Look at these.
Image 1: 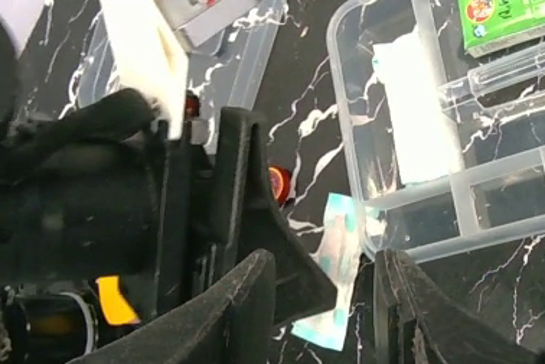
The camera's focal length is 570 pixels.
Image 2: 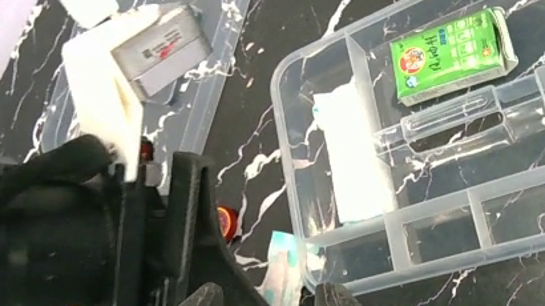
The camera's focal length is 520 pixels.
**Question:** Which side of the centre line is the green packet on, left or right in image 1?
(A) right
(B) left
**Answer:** A

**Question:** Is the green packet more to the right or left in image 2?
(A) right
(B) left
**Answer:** A

